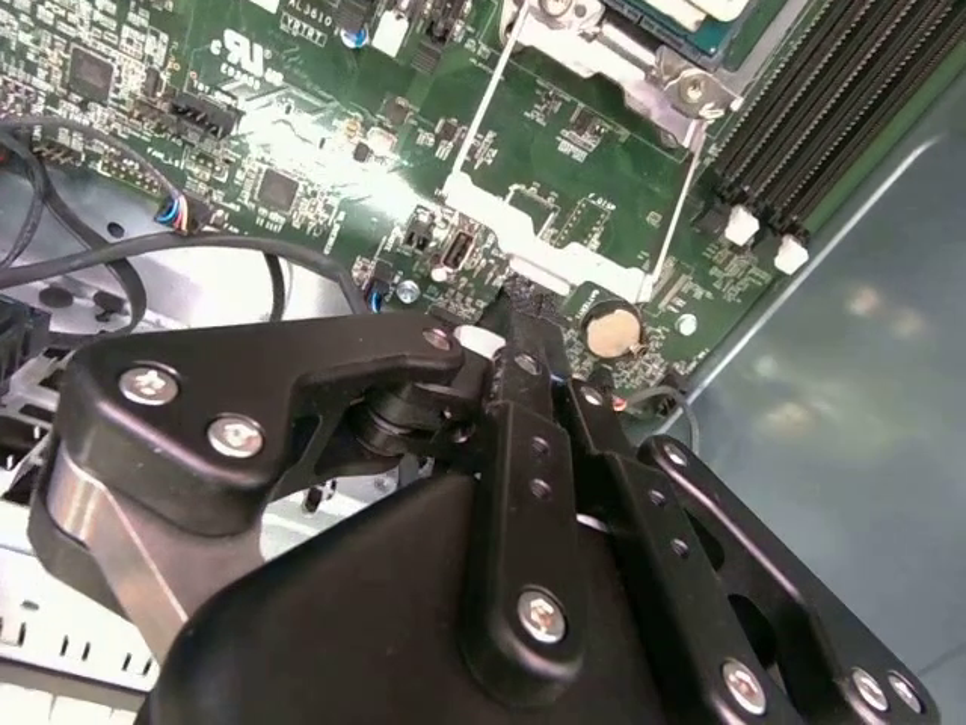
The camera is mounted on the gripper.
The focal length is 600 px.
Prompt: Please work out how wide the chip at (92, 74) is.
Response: 12 mm

